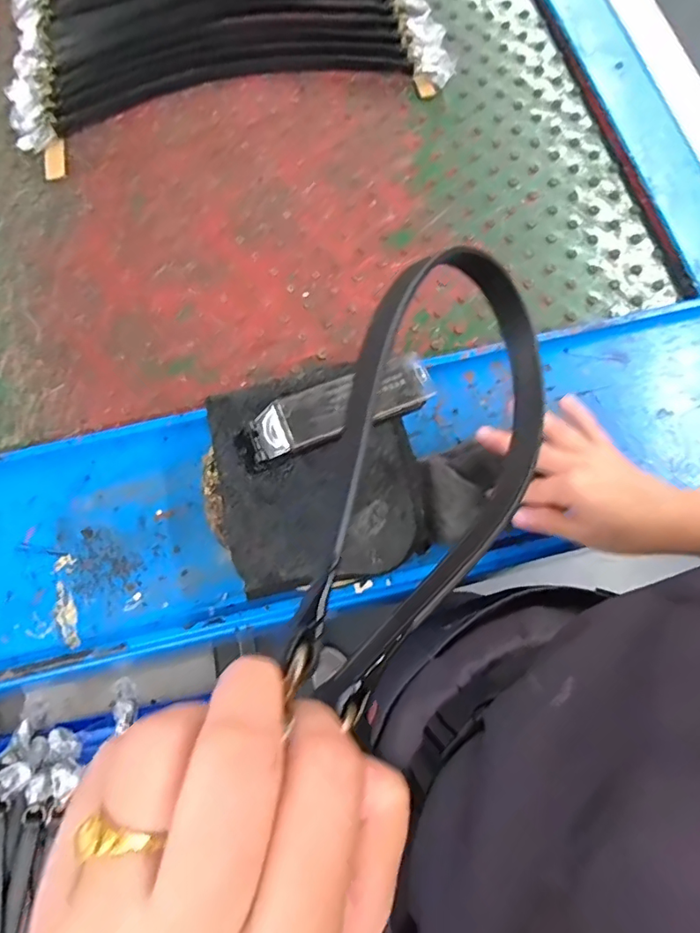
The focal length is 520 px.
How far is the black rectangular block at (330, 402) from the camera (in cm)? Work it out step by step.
Endpoints: (249, 439), (429, 375)
Physical span: about 15.2 cm
Span in the image = sqrt((429 - 249)^2 + (439 - 375)^2) = 191 px
Depth = focal length * physical span / span in the image = 520 * 15.2 / 191 = 41.4 cm
